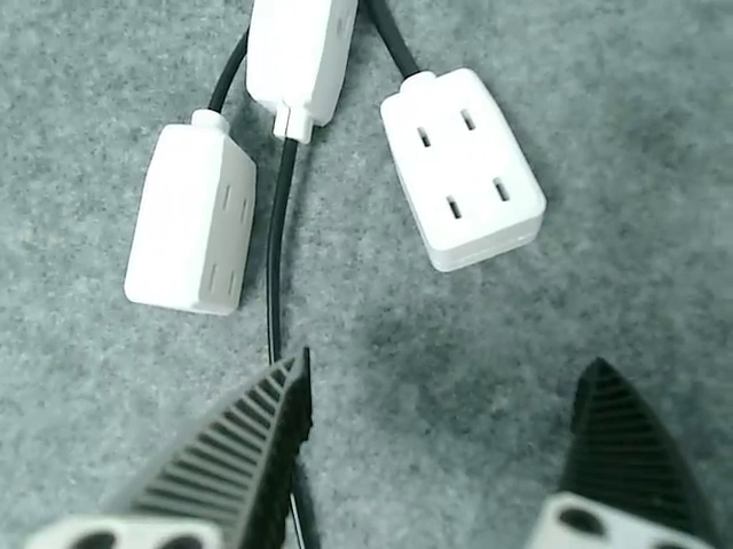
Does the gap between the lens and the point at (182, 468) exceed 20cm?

no

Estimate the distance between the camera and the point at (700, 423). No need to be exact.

Looks like 14cm.

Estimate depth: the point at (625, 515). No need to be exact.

8cm from the camera.

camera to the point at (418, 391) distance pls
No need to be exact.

About 15cm from the camera.

